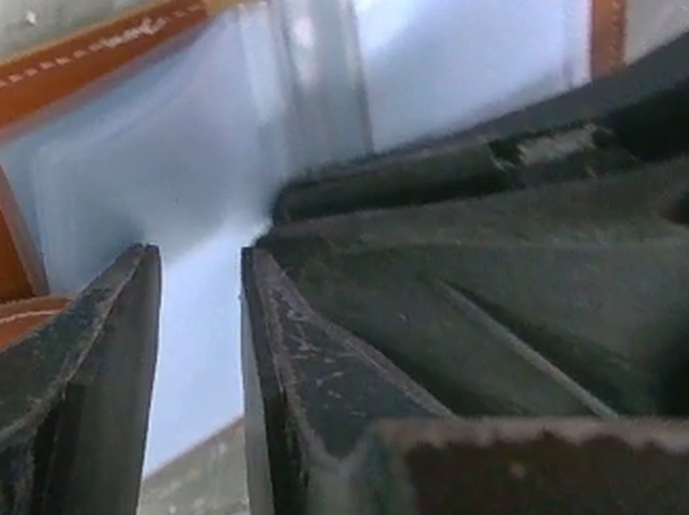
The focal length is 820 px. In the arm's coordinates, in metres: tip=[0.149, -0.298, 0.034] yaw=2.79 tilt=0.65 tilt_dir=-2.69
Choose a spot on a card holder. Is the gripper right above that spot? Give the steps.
Card holder: pixel (191, 112)
Spot straight below the gripper: (191, 226)
Error right in the picture ≈ 0.001 m
Error up in the picture ≈ 0.024 m
Picture right, in the arm's axes = (cos(yaw), sin(yaw)) = (cos(2.79), sin(2.79)) = (-0.939, 0.344)
Picture up, in the arm's axes = (-sin(yaw), cos(yaw)) = (-0.344, -0.939)
Move = error right · picture right + error up · picture up = 0.001 · (-0.939, 0.344) + 0.024 · (-0.344, -0.939) = (-0.009, -0.022) m
Target = tip + move = (0.149, -0.298) + (-0.009, -0.022) = (0.140, -0.320) m
Length of the move = √((-0.009)² + (-0.022)²) = 0.024 m
Lined up (within 0.02 m)? 0.024 ≥ 0.02, so no
